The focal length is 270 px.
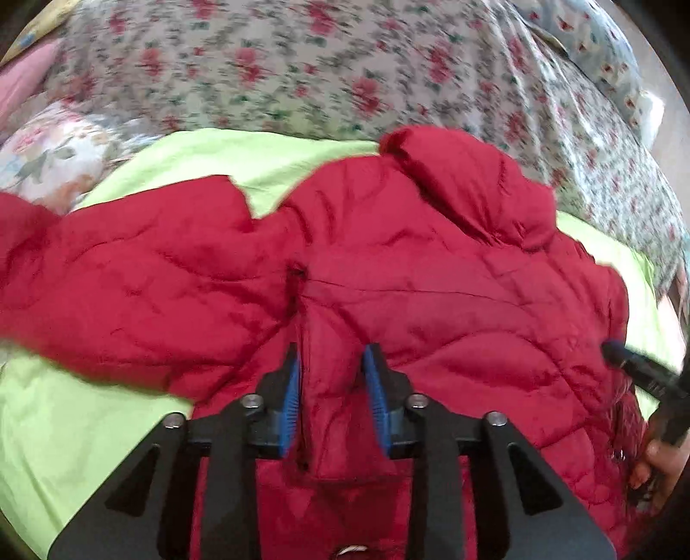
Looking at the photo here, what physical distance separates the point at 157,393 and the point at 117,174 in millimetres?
250

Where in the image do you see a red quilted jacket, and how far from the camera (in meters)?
(431,310), 0.140 meters

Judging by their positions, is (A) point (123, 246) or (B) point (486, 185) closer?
(A) point (123, 246)

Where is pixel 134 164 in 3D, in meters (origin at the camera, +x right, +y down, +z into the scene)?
(-0.228, -0.136, 0.222)

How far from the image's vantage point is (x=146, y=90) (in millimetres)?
214

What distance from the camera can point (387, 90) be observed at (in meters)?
0.246

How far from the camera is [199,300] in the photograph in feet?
0.454

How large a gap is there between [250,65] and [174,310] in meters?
0.274

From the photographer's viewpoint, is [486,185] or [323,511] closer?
[323,511]

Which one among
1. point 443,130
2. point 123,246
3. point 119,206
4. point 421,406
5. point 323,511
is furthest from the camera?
point 443,130

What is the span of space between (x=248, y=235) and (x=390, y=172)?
132 mm

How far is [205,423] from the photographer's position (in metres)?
0.070

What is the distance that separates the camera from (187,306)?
13.6 cm

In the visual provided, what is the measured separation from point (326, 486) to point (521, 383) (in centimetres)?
13.0

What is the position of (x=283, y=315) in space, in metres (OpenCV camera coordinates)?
(-0.028, 0.018, 0.147)

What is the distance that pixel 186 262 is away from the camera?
0.145 meters

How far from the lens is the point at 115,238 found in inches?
6.16

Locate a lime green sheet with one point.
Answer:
(86, 422)

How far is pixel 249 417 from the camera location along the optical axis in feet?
0.234
